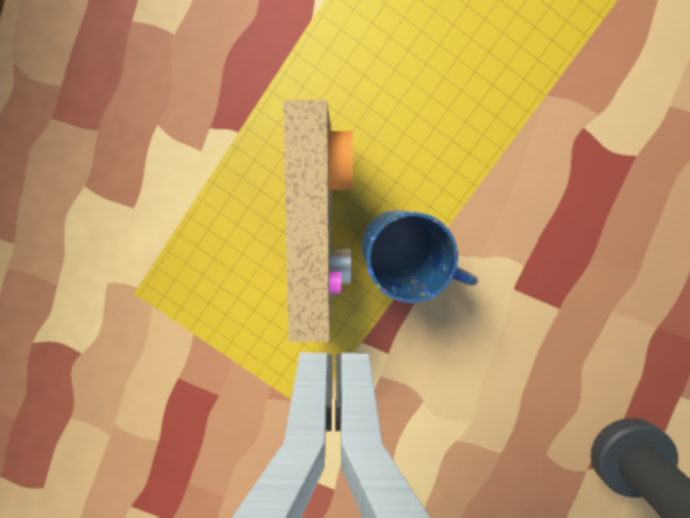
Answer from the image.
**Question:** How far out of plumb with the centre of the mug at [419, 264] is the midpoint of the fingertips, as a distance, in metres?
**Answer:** 0.06

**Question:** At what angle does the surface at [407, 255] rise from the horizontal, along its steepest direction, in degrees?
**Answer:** 0

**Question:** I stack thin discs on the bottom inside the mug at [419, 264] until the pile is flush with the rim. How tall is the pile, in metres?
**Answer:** 0.10

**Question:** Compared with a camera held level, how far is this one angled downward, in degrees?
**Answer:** 82

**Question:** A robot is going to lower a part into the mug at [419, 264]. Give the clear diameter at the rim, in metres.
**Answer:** 0.07

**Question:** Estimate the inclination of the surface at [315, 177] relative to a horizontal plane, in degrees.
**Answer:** 0

